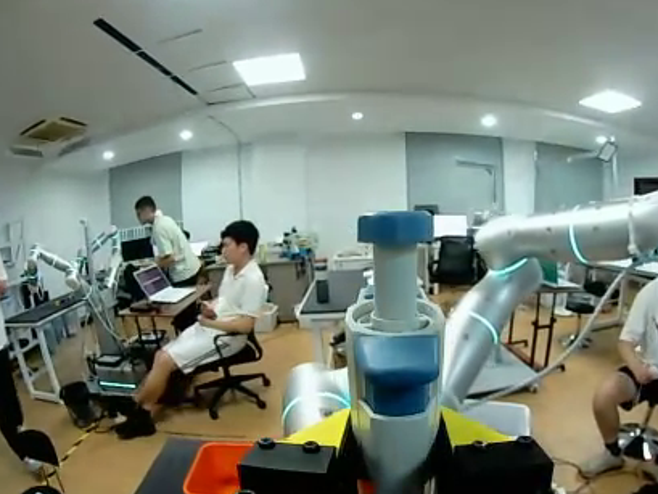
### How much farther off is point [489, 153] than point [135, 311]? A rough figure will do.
The camera's distance to point [489, 153] is greater than its distance to point [135, 311] by 10 feet.

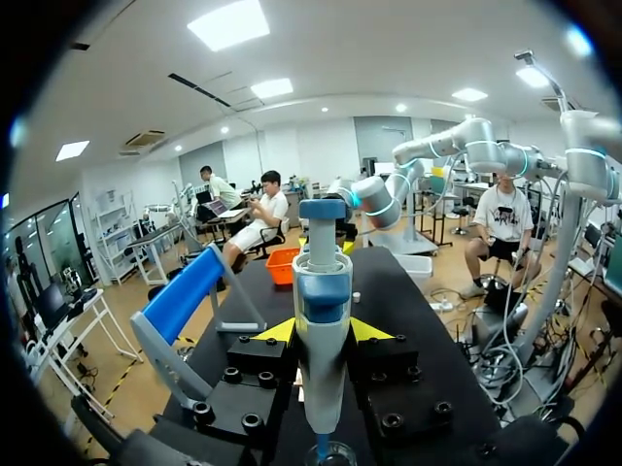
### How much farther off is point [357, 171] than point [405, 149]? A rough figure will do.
The camera's distance to point [357, 171] is greater than its distance to point [405, 149] by 15 feet.

